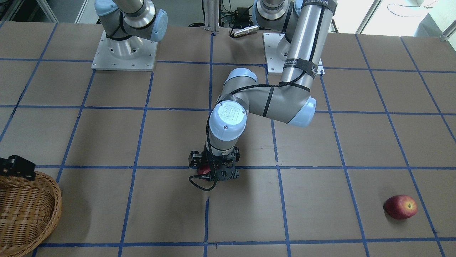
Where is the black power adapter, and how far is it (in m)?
(242, 14), 2.223 m
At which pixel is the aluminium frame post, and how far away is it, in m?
(211, 6), 1.085 m
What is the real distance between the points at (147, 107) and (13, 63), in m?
0.62
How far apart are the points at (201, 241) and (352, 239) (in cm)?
46.3
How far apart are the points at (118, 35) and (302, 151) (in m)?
0.83
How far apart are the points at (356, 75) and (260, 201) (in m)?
0.72
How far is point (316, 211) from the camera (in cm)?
79.6
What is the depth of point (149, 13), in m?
0.85
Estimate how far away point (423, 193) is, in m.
0.84
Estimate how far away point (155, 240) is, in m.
0.73
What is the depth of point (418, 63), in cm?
115.3
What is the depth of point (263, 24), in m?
0.97
